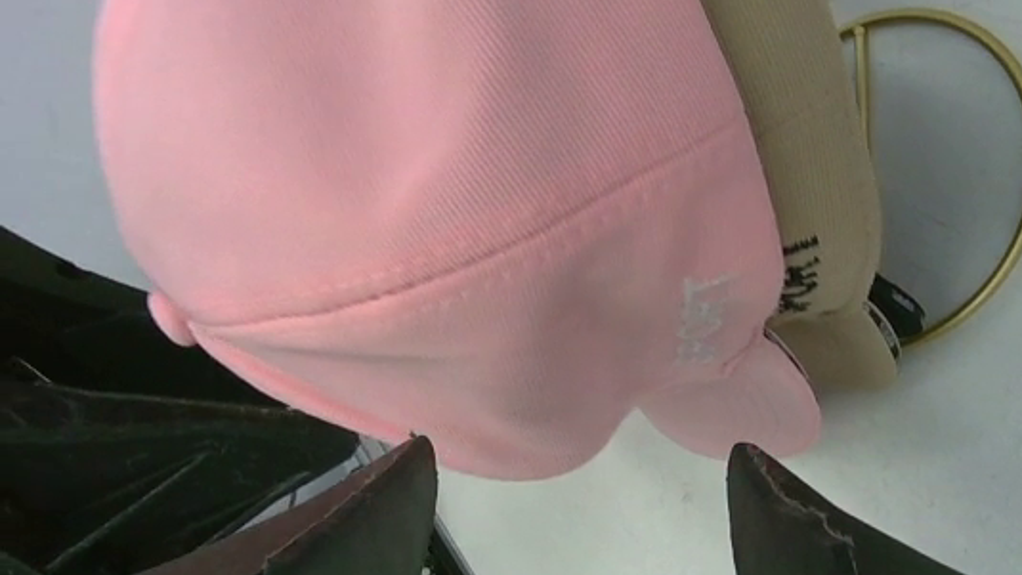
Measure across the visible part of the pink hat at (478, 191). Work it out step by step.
Physical size ≈ 12.5 cm
Edge pixels: (111, 191), (766, 191)
Size in the image = 766 - 111 = 655 px
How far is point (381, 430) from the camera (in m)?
0.178
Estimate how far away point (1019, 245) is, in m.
0.274
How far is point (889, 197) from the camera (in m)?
0.314
